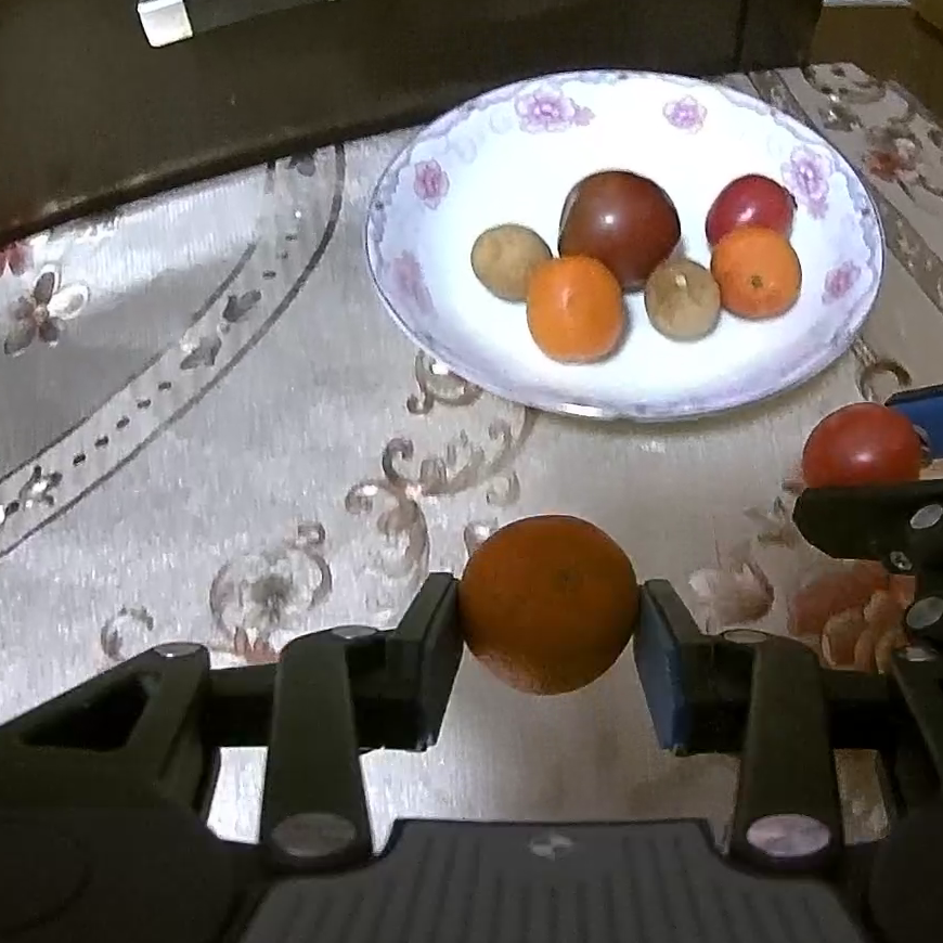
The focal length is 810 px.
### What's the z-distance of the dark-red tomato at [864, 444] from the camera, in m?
0.170 m

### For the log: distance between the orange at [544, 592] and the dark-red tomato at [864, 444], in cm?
8.2 cm

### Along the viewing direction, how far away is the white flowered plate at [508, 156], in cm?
32.1 cm

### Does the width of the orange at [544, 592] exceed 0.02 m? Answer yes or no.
yes

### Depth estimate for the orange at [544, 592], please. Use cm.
13.7 cm

